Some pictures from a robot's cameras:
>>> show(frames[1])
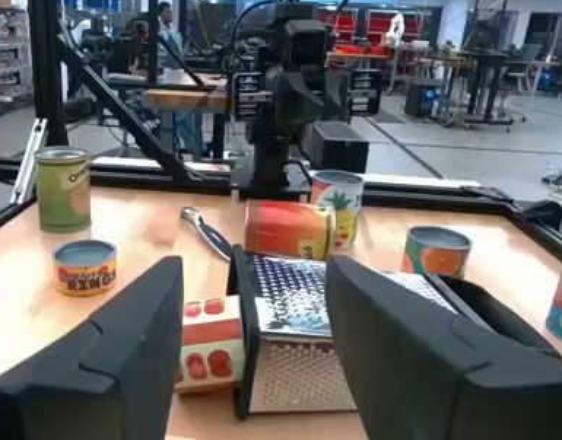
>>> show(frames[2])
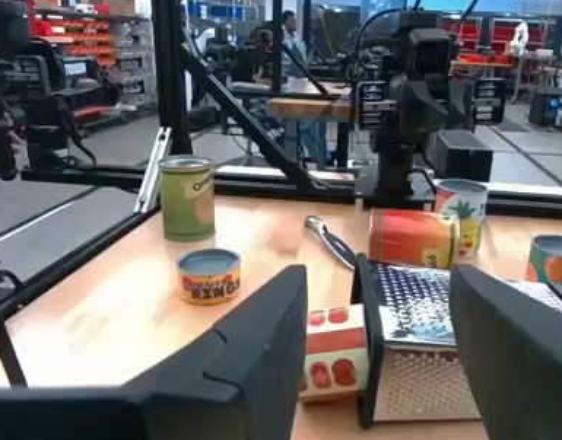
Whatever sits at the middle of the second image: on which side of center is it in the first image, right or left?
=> Left.
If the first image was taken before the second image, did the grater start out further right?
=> No.
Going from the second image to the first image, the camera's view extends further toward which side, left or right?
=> Right.
